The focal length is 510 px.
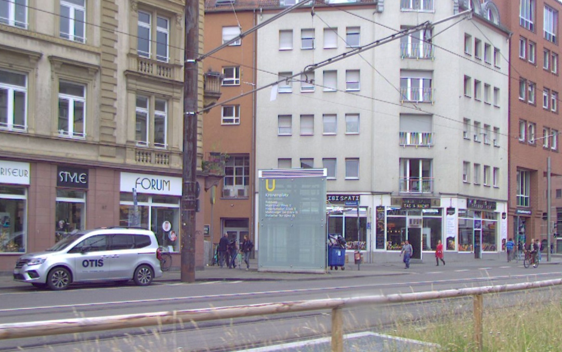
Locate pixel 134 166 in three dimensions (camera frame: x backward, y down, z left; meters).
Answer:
(-20.79, -0.37, 6.05)

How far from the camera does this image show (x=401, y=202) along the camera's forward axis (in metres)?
35.8

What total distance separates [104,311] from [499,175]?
126 feet

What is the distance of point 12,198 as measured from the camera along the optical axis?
21.6 metres

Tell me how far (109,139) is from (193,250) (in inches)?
230

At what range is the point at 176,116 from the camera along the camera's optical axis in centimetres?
2244

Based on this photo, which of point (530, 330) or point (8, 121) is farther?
point (8, 121)

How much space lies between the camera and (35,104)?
18442mm

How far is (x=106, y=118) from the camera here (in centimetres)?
2021

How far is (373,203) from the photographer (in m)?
35.8

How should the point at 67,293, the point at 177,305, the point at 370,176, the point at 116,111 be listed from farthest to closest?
the point at 370,176
the point at 116,111
the point at 67,293
the point at 177,305

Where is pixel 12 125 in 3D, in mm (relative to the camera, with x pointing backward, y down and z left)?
(-18056, -1799, 9766)

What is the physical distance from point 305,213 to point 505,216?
25.7m

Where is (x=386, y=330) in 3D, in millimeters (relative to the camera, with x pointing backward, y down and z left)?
(-7234, 2098, -1479)

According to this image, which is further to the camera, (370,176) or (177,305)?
(370,176)

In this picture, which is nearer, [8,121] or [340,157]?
[8,121]

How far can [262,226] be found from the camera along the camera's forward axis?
22.9 m

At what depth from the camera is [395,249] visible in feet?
118

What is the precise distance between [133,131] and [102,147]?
1.61 m

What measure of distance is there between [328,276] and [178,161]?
8.08 metres

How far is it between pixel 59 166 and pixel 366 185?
22443 millimetres

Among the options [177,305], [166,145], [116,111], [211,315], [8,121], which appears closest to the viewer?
[211,315]

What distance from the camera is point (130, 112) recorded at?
68.8ft
